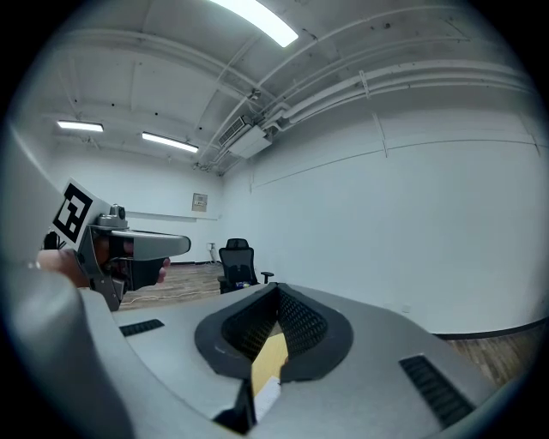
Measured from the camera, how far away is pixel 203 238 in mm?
3846

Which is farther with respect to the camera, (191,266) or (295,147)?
(191,266)

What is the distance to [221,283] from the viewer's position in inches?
49.98

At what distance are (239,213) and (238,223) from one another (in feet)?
0.866

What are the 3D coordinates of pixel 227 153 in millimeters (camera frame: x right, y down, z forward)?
(-1301, -1821, 3108)

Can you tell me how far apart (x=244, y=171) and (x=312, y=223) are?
2457 millimetres

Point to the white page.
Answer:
(266, 396)

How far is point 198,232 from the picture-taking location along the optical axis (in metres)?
3.744

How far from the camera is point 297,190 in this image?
2.036 metres

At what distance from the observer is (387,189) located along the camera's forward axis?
115.0 cm

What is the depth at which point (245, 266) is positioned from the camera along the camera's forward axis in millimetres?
1789

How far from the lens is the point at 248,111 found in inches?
80.74

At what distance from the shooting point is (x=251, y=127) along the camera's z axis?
75.80 inches

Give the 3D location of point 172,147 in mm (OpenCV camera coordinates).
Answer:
(-2682, -1946, 2550)

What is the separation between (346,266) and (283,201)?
141.6 cm

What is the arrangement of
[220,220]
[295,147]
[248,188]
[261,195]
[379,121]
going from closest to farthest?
[379,121], [295,147], [261,195], [248,188], [220,220]

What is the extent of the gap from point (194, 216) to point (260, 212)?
2432mm

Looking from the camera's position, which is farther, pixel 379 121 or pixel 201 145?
pixel 201 145
